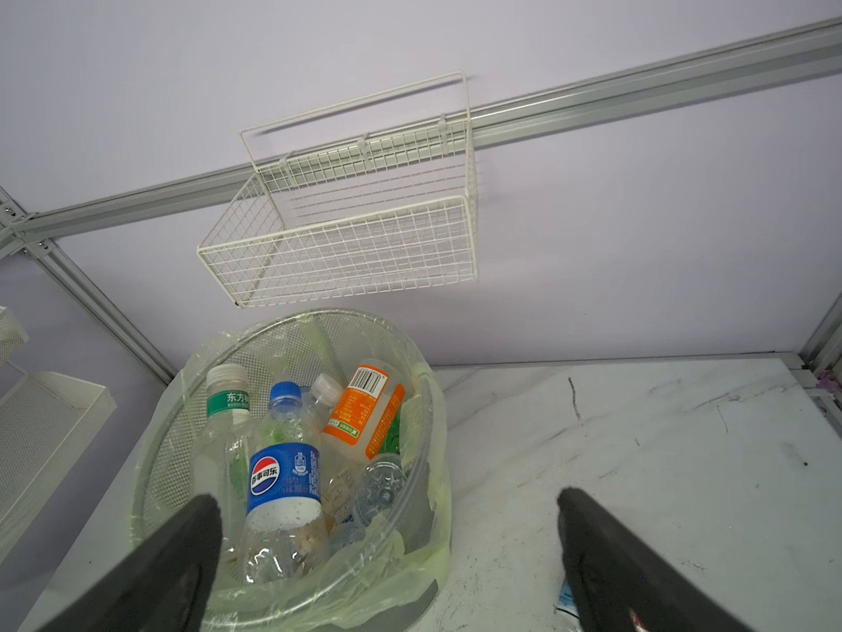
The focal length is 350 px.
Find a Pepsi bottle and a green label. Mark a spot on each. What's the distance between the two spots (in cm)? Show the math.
Pepsi bottle: at (282, 532), depth ≈ 25.0 cm
Green label: at (227, 400), depth ≈ 34.8 cm
Gap in the image plane ≈ 10.4 cm
Depth gap = 34.8 − 25.0 = 9.8 cm
Straight-line distance = √(gap in the image plane² + depth gap²) = √(10.4² + 9.8²) = 14.3 cm
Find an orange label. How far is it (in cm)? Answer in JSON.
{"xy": [349, 417], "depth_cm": 34.0}
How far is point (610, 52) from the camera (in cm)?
33.1
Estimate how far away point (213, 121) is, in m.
0.435
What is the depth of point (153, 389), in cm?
82.9
